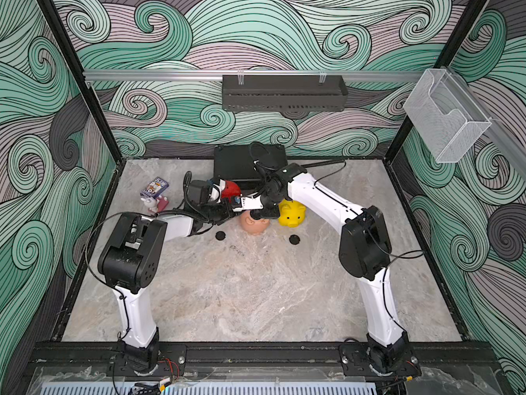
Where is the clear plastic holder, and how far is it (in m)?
(436, 109), 0.841 m
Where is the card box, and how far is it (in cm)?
(154, 189), 110.5 cm
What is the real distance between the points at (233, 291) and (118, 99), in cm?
79.7
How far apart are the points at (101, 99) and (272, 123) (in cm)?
66.0
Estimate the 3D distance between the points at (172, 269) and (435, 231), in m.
0.912
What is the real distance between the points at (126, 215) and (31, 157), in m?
0.415
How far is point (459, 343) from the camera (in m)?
0.782
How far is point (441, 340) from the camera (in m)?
0.784
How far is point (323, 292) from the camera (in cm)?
87.2
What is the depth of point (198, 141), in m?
1.224
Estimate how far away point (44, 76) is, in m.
0.817
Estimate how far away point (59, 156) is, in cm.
88.6
